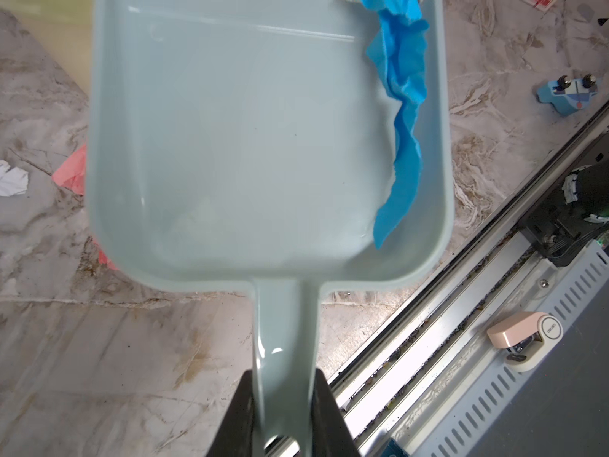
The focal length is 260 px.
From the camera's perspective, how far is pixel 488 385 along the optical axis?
0.30 meters

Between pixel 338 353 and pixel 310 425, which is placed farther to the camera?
pixel 338 353

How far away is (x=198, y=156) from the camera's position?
0.10 meters

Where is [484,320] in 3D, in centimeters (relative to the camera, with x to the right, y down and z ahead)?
(20.7, 10.1, 31.6)

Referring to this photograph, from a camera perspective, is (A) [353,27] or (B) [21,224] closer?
(A) [353,27]

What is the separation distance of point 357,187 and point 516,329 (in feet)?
0.95

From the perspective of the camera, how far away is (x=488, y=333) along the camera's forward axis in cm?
30.0

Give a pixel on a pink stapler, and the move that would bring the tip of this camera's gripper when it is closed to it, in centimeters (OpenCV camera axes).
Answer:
[524,336], offset (23.9, 5.1, 19.7)

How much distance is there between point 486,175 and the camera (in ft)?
1.20

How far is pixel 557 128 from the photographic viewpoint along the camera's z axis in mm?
402

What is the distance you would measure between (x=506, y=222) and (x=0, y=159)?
0.61 metres

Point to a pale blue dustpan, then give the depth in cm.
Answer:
(255, 138), 10.4 cm

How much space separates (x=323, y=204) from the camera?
110 mm

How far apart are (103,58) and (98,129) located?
2.4 centimetres

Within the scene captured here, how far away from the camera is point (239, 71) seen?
0.10 metres

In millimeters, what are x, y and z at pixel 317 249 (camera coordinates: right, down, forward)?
(5, 9, 108)

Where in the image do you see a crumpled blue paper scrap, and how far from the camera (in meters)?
(403, 96), 0.111 meters

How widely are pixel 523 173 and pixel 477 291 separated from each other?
0.560 ft

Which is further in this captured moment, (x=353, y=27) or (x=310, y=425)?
(x=353, y=27)

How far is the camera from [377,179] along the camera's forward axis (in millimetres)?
115
